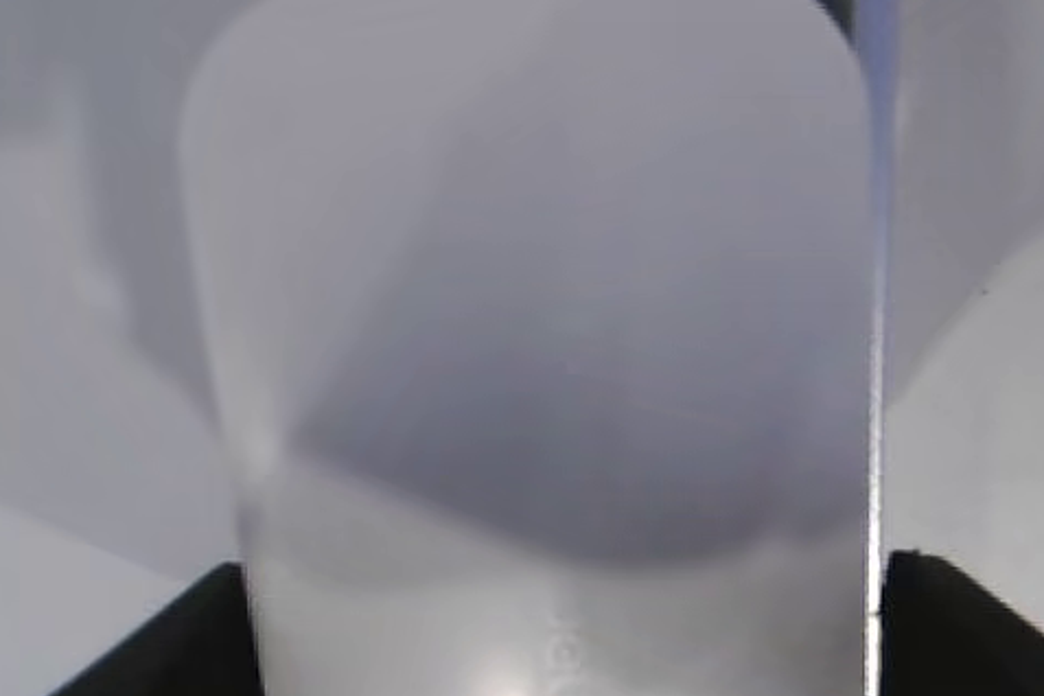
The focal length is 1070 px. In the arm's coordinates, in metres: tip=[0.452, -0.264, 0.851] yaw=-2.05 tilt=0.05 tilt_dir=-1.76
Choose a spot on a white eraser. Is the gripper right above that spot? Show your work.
White eraser: at (539, 419)
Spot straight below the gripper: (574, 625)
Error right in the image ≈ -0.004 m
Error up in the image ≈ 0.029 m
Image right, in the arm's axes = (cos(yaw), sin(yaw)) = (cos(-2.05), sin(-2.05)) = (-0.461, -0.887)
Image up, in the arm's axes = (-sin(yaw), cos(yaw)) = (0.887, -0.461)
Move = error right × image right + error up × image up = -0.004 × (-0.461, -0.887) + 0.029 × (0.887, -0.461) = (0.028, -0.010) m
Goal = tip + move = (0.452, -0.264) + (0.028, -0.010) = (0.480, -0.274) m
Length of the move = √(0.028² + (-0.010)²) = 0.030 m
Lined up (within 0.02 m)? 0.030 ≥ 0.02, so no
